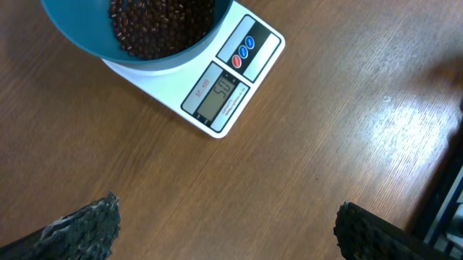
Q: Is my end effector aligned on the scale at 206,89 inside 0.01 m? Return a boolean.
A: False
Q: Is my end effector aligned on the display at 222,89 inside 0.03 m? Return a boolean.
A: True
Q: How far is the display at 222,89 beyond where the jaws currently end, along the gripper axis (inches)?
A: 7.9 in
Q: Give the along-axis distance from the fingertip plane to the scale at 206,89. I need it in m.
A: 0.198 m
